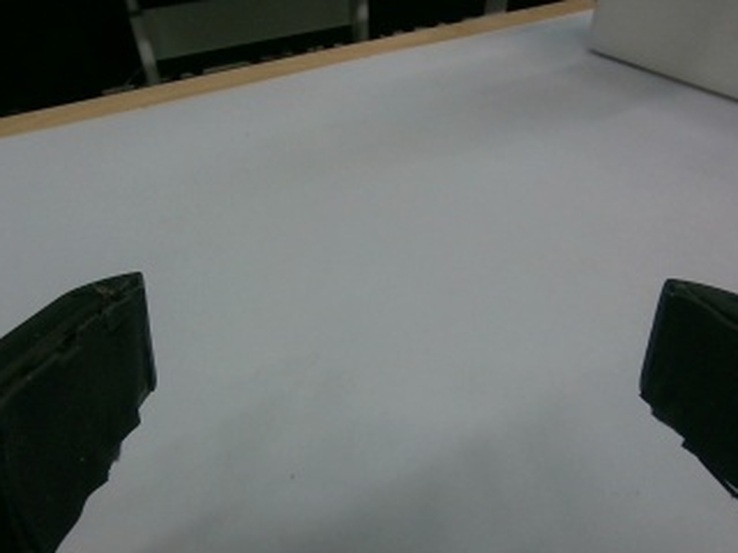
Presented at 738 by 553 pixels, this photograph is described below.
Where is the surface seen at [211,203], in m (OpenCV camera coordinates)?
(-0.088, -0.041, 0.275)

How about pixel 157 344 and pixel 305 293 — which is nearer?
pixel 157 344

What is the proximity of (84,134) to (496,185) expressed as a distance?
281 mm

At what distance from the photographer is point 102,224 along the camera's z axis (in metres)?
0.260

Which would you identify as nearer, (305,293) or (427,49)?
(305,293)

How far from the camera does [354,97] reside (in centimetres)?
38.4

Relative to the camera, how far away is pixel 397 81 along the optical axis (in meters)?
0.408

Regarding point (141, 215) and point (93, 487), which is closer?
point (93, 487)

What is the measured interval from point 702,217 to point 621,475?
6.70 inches

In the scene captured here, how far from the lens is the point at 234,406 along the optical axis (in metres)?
0.177

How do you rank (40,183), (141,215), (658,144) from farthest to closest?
(658,144) > (40,183) > (141,215)

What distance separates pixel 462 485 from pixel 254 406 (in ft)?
0.247

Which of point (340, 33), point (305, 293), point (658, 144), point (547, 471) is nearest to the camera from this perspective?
point (547, 471)

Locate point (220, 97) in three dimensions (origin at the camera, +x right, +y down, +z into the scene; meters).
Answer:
(-0.117, -0.140, 0.386)

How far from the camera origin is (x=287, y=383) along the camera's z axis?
185mm

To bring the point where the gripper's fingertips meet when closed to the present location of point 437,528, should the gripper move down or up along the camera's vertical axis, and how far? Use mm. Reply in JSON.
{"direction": "down", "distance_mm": 68}

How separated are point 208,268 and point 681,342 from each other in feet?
0.647

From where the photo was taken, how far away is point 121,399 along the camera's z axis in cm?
7.8

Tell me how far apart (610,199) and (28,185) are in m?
0.336

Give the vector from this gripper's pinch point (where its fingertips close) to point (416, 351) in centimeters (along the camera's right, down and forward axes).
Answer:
(1.2, 2.3, 8.5)

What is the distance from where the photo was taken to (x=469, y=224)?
0.855 feet

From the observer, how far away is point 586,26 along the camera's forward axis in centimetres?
52.1

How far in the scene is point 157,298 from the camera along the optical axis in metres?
0.219

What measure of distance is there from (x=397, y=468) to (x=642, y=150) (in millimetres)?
268

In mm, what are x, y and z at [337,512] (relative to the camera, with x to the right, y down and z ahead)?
(-10, 71, 150)

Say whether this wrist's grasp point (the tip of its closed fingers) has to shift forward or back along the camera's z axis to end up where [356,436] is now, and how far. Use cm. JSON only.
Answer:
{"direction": "forward", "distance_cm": 5.6}

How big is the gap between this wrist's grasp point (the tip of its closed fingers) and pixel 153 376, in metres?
0.052
